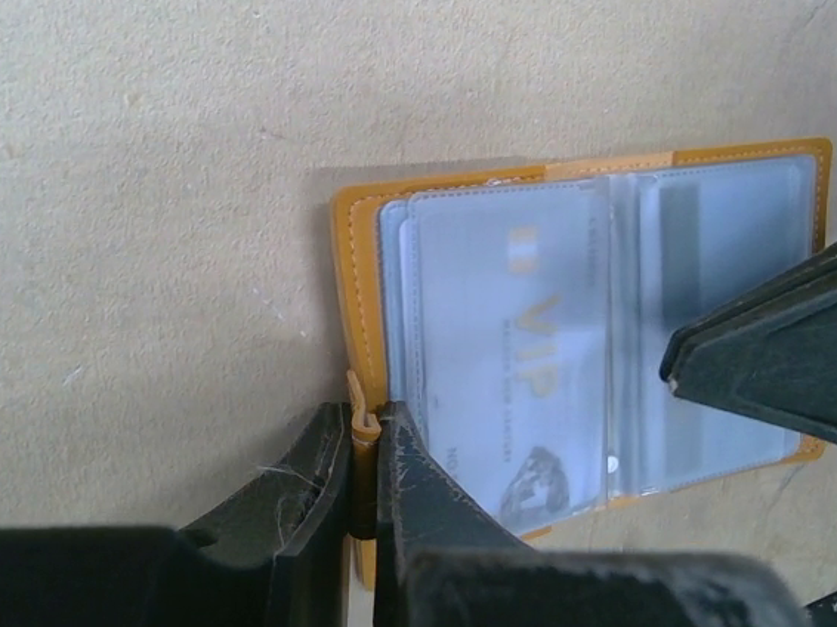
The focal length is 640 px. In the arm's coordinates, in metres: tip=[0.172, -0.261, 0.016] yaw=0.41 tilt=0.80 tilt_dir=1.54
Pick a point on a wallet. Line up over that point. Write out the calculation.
Wallet: pixel (524, 274)
Going straight down, the gripper lands at: (357, 410)
Gap right in the image ≈ 0.040 m
Gap up in the image ≈ 0.033 m
Image right, in the arm's axes = (cos(yaw), sin(yaw)) = (cos(0.41), sin(0.41)) = (0.917, 0.399)
Image up, in the arm's axes = (-sin(yaw), cos(yaw)) = (-0.399, 0.917)
Move = gap right · image right + gap up · image up = 0.040 · (0.917, 0.399) + 0.033 · (-0.399, 0.917) = (0.024, 0.046) m
Target = tip + move = (0.172, -0.261) + (0.024, 0.046) = (0.196, -0.215) m
Length of the move = √(0.024² + 0.046²) = 0.052 m
Lined up to begin with (within 0.02 m)? 0.052 ≥ 0.02, so no
